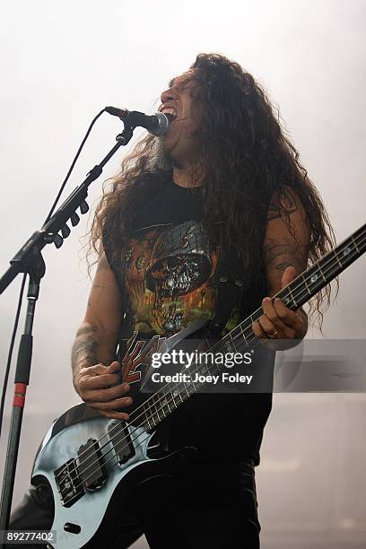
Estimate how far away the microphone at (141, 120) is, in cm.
281.1
